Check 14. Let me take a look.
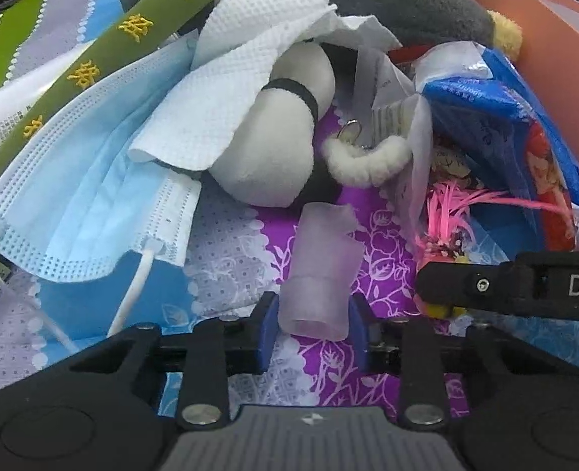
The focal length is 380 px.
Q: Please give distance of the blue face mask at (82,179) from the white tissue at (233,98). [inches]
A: 3.1 in
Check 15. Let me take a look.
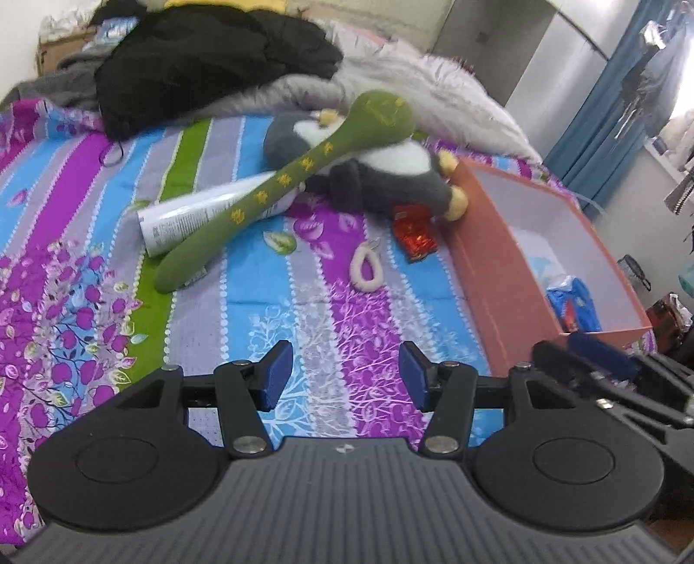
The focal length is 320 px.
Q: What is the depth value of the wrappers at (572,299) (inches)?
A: 17.6 in
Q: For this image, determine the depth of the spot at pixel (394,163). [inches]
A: 17.6 in
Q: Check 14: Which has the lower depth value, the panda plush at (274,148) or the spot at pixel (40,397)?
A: the spot at pixel (40,397)
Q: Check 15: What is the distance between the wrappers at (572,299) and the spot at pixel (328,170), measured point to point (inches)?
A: 17.5 in
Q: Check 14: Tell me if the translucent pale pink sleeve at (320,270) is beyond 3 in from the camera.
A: yes
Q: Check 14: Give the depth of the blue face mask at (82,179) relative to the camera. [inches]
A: 5.8 in
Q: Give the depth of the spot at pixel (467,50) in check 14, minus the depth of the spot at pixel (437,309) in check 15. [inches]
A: -8.7 in
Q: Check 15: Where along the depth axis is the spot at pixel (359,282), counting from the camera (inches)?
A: 15.5 in
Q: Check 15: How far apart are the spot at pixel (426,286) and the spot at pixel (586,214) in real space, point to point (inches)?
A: 91.8 in
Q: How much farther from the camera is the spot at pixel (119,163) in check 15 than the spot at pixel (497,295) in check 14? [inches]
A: 11.6 in
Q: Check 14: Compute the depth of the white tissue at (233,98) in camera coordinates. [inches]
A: 6.5 in
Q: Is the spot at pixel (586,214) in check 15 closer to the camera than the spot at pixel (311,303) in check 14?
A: no
